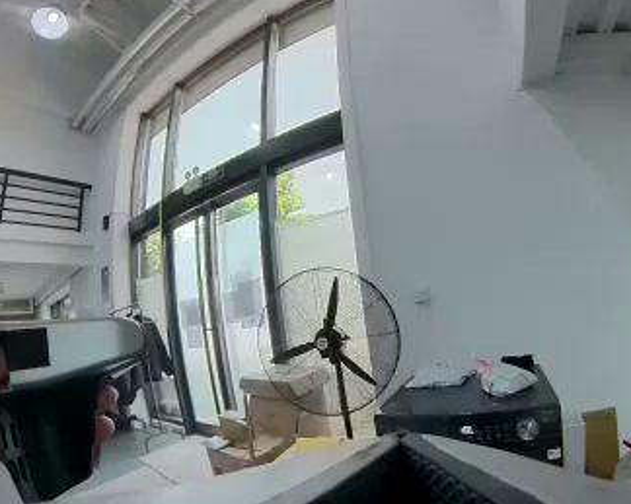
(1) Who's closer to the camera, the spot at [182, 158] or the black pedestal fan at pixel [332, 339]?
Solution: black pedestal fan at pixel [332, 339]
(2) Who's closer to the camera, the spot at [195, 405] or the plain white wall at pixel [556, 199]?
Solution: plain white wall at pixel [556, 199]
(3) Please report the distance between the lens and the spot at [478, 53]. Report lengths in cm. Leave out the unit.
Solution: 167.6
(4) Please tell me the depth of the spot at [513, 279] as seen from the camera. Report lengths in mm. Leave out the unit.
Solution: 1441
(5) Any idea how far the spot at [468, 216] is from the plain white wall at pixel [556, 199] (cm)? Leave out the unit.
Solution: 54.4
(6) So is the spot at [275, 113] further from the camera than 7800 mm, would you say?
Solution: no
